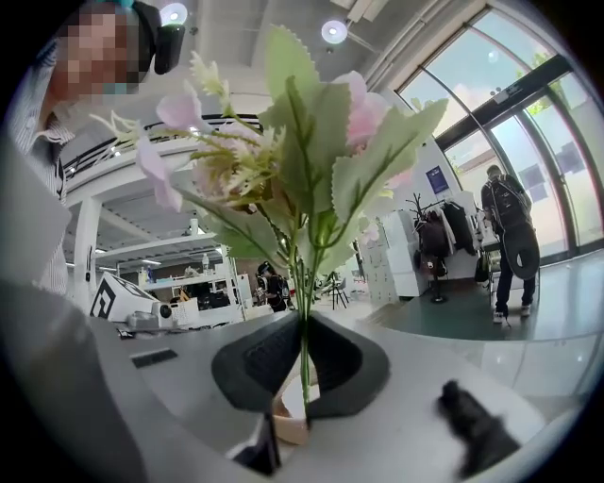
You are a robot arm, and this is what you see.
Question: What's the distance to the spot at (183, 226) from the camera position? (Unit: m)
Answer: Roughly 3.110 m from the viewpoint.

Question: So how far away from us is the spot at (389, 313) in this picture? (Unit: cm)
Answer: 239.0 cm, roughly.

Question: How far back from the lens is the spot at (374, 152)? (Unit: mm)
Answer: I'd estimate 80 mm.

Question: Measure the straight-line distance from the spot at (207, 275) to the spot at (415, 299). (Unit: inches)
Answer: Roughly 129.8 in.

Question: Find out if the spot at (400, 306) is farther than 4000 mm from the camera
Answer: nope

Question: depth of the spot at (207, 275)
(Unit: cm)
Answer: It's about 127.8 cm away.

